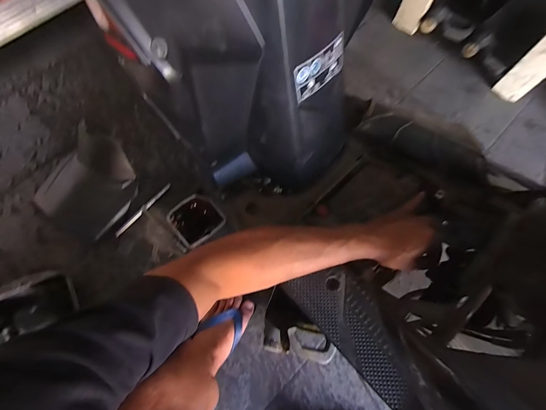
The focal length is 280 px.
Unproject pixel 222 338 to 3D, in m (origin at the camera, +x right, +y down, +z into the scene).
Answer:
(-0.110, 0.293, 0.618)

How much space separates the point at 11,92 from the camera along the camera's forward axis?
35.89 inches

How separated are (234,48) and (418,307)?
37.4 centimetres

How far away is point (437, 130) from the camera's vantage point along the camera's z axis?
0.460m

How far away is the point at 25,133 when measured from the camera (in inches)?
33.51

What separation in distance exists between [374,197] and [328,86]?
0.698ft

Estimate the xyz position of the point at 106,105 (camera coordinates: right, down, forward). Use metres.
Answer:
(-0.524, -0.315, 0.887)

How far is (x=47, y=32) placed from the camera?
94.3 centimetres

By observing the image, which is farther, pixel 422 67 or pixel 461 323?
pixel 422 67

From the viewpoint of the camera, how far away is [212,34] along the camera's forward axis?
24.3cm

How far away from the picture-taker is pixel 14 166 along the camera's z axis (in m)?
0.858

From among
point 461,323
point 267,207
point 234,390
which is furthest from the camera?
point 234,390

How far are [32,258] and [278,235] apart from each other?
29.00 inches

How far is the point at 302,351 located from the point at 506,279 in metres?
0.453

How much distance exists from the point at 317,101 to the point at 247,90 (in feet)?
0.319

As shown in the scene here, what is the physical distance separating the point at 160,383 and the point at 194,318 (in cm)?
6.6

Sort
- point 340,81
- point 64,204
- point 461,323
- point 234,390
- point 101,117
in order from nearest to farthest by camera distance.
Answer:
point 461,323 → point 340,81 → point 234,390 → point 64,204 → point 101,117

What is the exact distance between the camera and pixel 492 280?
0.293m

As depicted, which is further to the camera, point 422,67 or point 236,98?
point 422,67

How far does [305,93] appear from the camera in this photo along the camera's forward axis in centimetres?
35.0

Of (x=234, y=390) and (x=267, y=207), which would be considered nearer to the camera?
(x=267, y=207)

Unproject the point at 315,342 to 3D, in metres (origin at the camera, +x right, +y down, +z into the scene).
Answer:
(0.102, 0.332, 0.680)

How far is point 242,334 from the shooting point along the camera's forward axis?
65.5 cm
